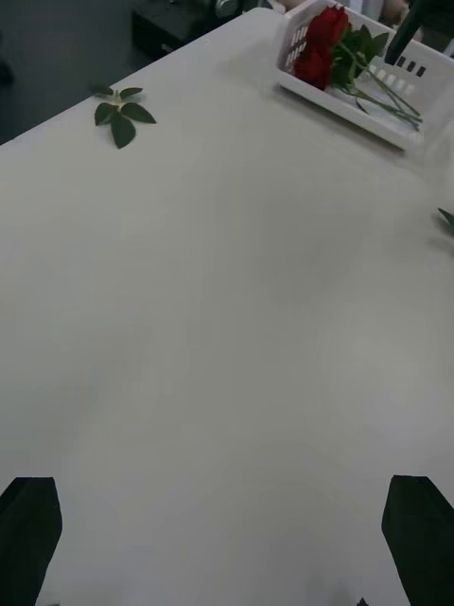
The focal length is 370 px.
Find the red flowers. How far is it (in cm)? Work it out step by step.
Position in the image: (321, 43)
Endpoints: (308, 82), (336, 6)
Apparent size = √((336 - 308)² + (82 - 6)²) = 81 px
Actual size ≈ 16.1 cm
Distance from the camera = focal length · actual size / apparent size = 370 · 16.1 / 81 = 73.5 cm
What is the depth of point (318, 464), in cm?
36.4
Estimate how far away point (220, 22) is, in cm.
220.6
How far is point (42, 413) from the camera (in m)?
0.33
